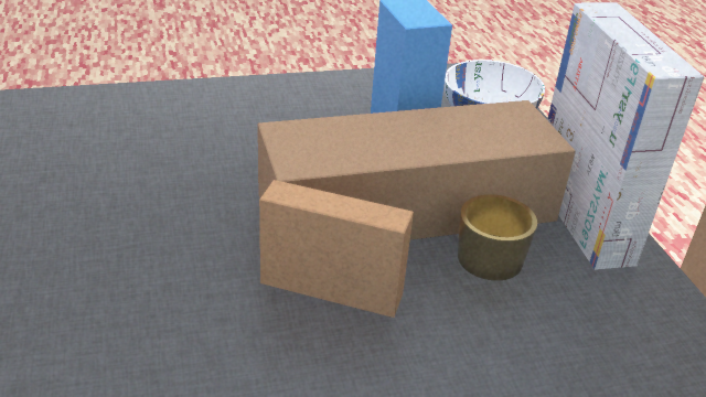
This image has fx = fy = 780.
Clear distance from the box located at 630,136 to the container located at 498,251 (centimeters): 4
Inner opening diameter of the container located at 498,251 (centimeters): 4
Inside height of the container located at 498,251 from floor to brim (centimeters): 3
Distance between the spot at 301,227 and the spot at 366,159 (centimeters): 8
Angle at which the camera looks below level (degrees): 36
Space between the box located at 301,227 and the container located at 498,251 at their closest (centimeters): 5
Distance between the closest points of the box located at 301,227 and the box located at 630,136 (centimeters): 14
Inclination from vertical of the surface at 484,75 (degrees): 21
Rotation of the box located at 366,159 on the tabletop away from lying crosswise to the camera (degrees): 15
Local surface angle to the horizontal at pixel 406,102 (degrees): 90
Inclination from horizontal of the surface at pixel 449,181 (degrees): 90
